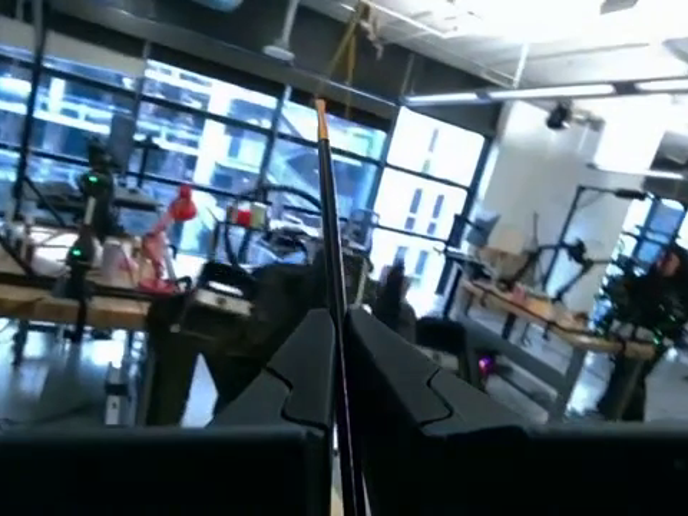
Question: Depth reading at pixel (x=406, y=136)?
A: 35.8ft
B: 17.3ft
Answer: B

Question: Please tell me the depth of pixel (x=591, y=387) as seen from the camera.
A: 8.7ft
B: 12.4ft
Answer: B

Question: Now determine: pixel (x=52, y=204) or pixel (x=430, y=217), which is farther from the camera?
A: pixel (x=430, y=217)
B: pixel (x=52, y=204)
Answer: A

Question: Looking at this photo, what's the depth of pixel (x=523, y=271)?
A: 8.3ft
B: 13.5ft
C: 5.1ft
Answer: B

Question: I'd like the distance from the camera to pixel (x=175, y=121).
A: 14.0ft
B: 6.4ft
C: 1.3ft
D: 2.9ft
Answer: A

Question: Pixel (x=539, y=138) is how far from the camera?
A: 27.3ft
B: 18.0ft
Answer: B

